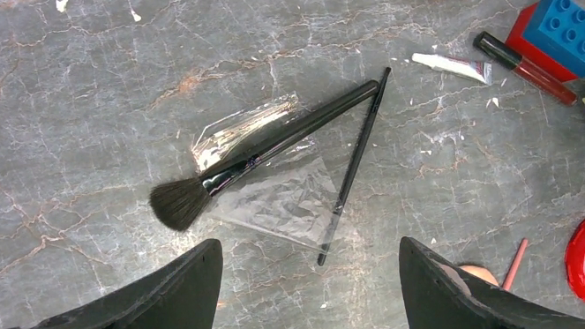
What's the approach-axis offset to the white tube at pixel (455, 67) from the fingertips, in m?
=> approx. 0.193 metres
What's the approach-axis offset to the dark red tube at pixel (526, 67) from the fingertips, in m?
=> approx. 0.197 metres
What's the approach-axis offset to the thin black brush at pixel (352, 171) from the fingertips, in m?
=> approx. 0.128 metres
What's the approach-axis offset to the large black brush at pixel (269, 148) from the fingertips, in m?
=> approx. 0.130 metres
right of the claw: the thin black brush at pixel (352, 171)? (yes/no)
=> yes
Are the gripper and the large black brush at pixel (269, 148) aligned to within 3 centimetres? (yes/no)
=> no
